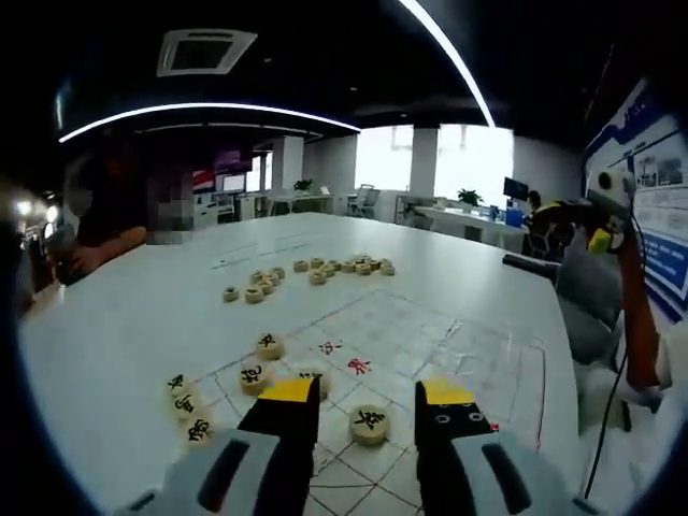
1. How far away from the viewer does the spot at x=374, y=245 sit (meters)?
0.578
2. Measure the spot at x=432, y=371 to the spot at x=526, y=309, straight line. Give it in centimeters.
22.9
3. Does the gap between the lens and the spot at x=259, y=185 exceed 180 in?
Yes.
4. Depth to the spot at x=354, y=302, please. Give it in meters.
0.296
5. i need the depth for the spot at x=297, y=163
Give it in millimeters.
5751
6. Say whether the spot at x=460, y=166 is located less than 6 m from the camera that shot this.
Yes.
